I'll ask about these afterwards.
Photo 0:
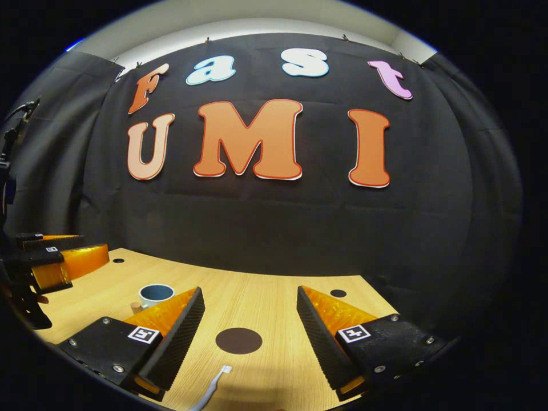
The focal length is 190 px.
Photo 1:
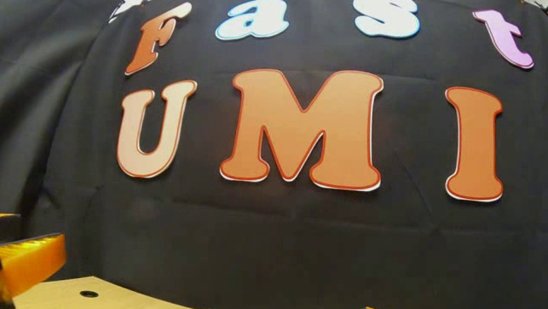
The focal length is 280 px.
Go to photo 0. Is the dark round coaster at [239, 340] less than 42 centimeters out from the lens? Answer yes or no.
yes

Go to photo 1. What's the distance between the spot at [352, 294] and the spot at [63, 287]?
80.9 centimeters

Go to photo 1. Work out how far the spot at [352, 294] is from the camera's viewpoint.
52.5 centimeters

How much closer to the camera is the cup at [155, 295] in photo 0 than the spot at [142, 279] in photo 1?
39.9 centimeters

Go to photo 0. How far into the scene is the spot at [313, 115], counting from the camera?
53.6 centimeters

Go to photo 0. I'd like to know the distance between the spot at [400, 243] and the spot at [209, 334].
69.8 centimeters

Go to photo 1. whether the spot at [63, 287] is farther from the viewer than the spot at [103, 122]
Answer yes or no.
no

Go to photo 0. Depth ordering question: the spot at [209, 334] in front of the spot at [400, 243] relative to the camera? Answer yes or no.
yes

